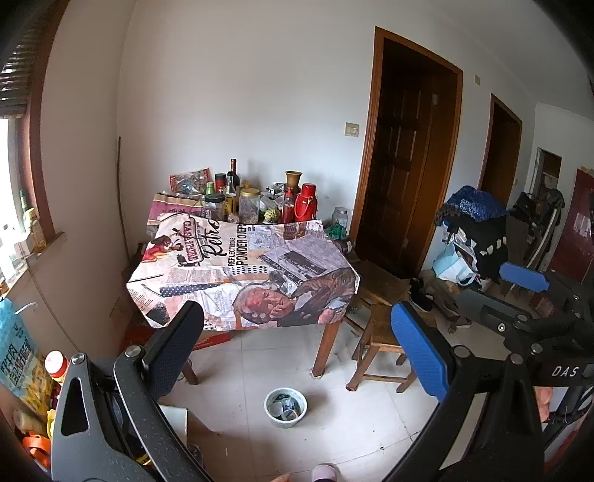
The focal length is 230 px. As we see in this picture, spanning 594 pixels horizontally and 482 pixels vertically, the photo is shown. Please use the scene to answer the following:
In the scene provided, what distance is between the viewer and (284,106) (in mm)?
1120

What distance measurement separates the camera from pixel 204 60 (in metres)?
0.884

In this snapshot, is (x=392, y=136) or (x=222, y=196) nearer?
(x=222, y=196)

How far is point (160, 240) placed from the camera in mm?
808

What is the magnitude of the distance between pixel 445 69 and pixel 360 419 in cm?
241.9

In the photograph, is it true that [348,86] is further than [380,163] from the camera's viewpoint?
No

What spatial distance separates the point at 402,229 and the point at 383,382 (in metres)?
1.487

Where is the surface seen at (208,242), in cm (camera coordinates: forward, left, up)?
(87.0, 35.8, -1.4)

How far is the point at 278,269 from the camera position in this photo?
75.7 centimetres

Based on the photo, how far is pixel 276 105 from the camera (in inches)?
43.64

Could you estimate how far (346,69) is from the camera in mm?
1058

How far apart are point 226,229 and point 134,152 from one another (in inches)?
31.33

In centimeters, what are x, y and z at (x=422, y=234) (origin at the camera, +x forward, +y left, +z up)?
(186.7, -113.8, 4.0)

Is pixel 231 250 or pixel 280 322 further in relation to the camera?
pixel 231 250

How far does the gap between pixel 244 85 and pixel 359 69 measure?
0.689m

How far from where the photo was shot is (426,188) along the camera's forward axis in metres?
1.751

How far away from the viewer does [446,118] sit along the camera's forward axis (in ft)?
4.548

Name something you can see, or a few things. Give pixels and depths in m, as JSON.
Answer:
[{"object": "wooden stool", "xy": [378, 333], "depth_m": 0.872}, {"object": "small white bin", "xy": [284, 407], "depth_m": 0.844}, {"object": "loaded chair", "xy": [475, 230], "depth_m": 1.347}, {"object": "red flask", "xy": [306, 202], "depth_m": 1.038}, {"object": "table", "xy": [244, 267], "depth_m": 0.745}]
